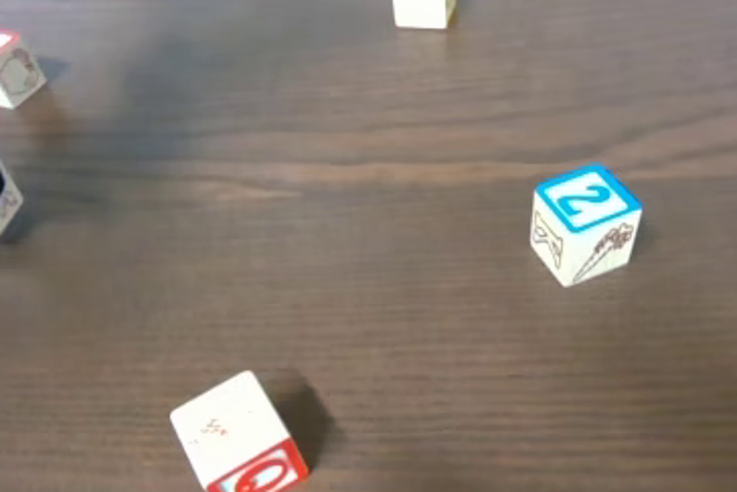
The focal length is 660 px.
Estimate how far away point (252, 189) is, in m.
0.314
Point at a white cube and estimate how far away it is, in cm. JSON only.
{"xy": [586, 219], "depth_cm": 23.7}
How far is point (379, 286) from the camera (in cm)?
27.0
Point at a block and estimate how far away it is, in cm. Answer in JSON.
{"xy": [239, 446], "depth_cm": 20.4}
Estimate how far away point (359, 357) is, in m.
0.251
